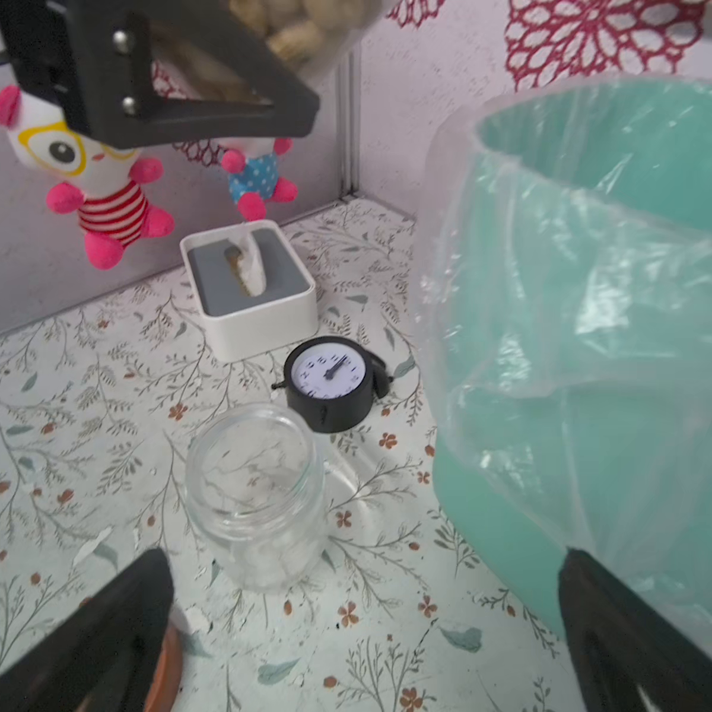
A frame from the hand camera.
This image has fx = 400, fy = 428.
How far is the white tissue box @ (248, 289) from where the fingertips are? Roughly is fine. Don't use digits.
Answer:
three hundred ninety-four millimetres
